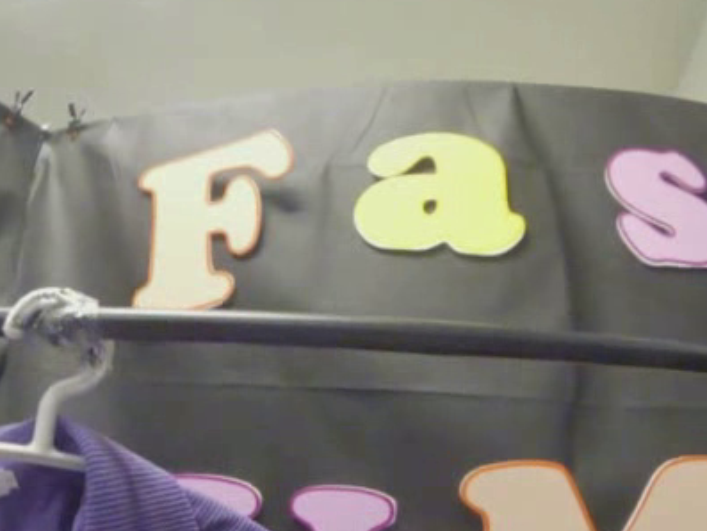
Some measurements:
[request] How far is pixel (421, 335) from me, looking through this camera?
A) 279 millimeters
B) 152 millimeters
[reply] A
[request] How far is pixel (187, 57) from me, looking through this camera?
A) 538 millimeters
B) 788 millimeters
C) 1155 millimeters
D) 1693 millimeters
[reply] C
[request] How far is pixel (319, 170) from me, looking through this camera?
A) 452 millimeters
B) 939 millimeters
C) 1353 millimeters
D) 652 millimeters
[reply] B
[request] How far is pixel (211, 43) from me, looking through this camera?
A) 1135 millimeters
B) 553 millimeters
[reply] A
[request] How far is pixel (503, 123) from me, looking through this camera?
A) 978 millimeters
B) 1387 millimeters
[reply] A
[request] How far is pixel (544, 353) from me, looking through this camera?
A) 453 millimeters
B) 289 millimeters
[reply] B
